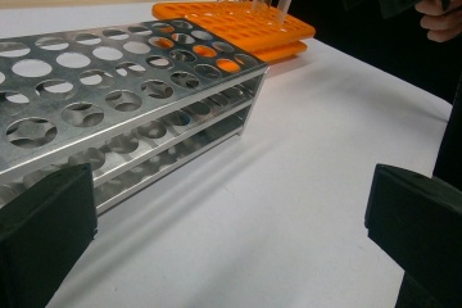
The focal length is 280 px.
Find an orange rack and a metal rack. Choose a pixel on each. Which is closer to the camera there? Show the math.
Orange rack: pixel (248, 28), depth ≈ 36.4 cm
Metal rack: pixel (121, 99), depth ≈ 15.1 cm
Compare the depths: 15.1 < 36.4
Answer: metal rack
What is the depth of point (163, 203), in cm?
19.6
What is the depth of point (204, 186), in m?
0.216
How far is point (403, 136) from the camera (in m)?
0.353
